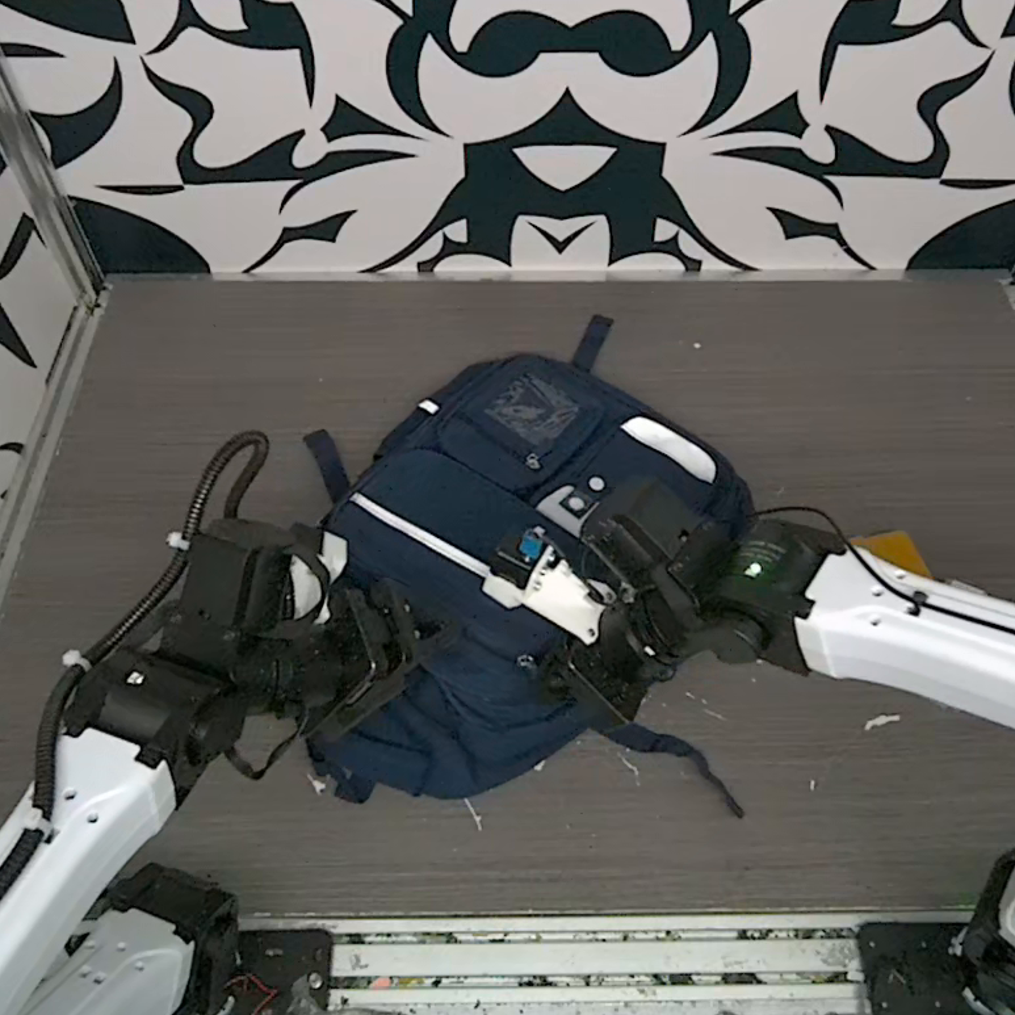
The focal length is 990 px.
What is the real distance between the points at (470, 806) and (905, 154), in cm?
86.2
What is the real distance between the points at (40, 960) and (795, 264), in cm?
108.6
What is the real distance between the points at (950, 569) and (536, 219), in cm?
61.1
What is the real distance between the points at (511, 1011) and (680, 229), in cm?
85.6
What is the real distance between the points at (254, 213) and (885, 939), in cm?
98.0
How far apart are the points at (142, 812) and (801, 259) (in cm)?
100.9
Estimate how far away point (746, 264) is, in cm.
129.8
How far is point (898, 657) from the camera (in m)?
0.534
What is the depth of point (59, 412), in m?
1.179
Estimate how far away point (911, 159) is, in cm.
116.7
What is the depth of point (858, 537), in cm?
99.4
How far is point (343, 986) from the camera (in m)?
0.762
